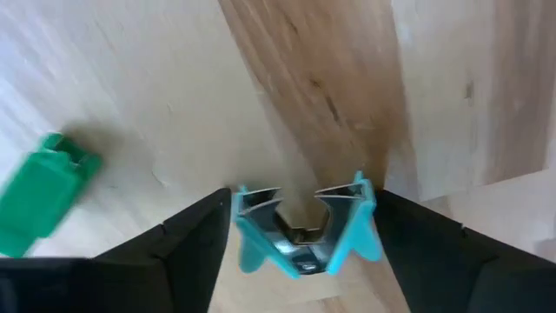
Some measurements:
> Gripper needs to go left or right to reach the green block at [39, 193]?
Should be left.
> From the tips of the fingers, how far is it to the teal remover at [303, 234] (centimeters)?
approx 1.0 centimeters
